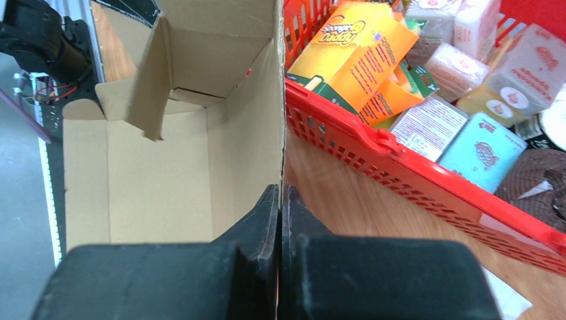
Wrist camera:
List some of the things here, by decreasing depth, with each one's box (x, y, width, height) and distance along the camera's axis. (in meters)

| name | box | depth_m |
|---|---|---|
| white paper | [482, 267, 51, 53] | 0.403 |
| pink soap bar | [425, 43, 64, 60] | 0.364 |
| light blue box | [439, 113, 88, 80] | 0.345 |
| orange cardboard box | [288, 2, 130, 111] | 0.283 |
| red plastic basket | [284, 0, 282, 276] | 0.238 |

